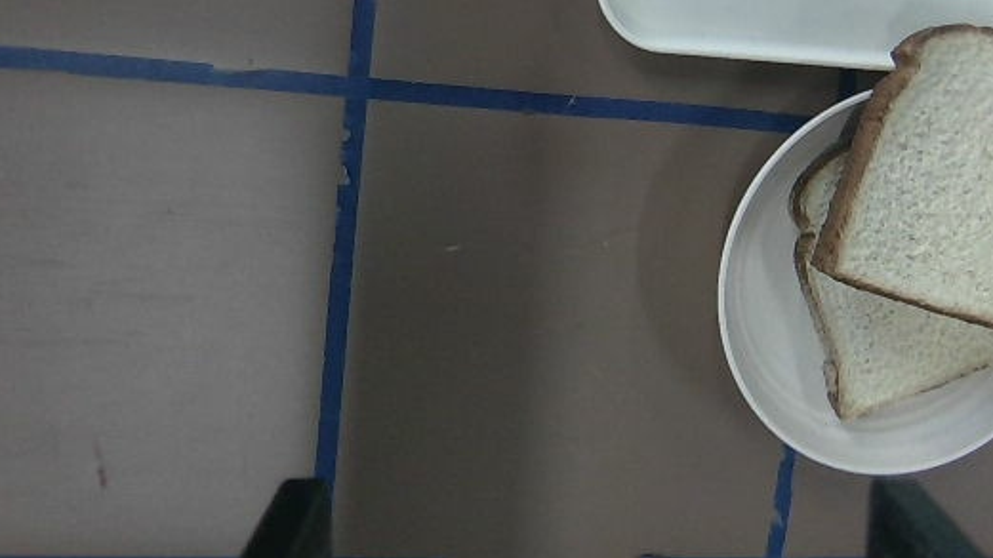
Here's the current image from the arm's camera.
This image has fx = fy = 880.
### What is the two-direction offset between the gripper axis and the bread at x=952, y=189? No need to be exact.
The gripper should go 18 centimeters right and 3 centimeters up.

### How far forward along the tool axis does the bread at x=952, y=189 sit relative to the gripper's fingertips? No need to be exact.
I'd say 26 centimeters.

